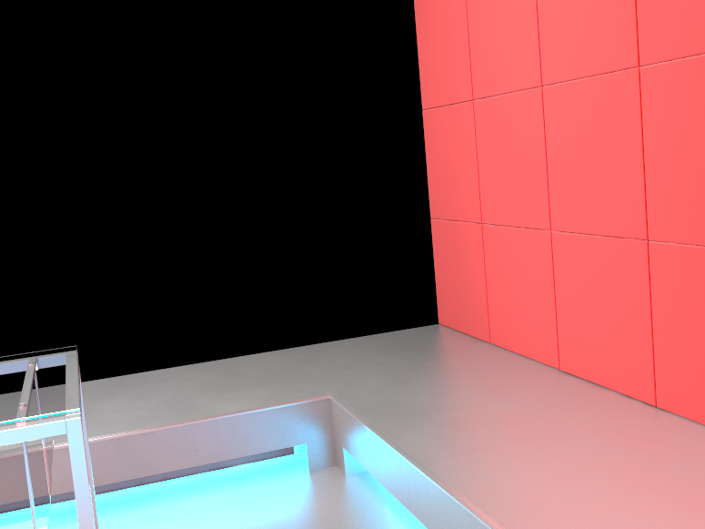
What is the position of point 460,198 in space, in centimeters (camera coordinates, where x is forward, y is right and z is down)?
(344, 46, -28)

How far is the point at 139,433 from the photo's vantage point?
8.56 ft

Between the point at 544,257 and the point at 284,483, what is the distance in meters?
1.20

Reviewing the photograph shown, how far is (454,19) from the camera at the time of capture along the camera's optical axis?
3.29 meters

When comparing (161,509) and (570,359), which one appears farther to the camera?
(570,359)

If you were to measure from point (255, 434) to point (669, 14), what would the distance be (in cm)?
181

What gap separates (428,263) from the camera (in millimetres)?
3776

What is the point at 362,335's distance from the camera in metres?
3.70

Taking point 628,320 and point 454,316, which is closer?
point 628,320

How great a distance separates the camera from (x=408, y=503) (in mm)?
2212

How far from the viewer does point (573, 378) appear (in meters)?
2.78

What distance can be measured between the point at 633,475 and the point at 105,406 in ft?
6.04

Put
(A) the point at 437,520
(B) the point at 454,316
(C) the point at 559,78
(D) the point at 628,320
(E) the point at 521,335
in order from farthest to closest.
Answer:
(B) the point at 454,316, (E) the point at 521,335, (C) the point at 559,78, (D) the point at 628,320, (A) the point at 437,520

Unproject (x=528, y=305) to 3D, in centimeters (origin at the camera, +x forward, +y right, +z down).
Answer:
(304, 66, 15)

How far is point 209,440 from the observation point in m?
2.69

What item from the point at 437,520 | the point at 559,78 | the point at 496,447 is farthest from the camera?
the point at 559,78

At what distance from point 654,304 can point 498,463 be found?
695 millimetres

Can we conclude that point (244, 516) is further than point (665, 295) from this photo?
Yes

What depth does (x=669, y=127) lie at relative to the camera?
7.25 ft

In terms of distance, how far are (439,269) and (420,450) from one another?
5.20 ft

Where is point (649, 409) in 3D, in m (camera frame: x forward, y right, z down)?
(2.41, 0.88, 0.43)

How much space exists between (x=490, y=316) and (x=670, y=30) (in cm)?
147

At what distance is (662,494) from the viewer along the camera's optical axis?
1.85 metres
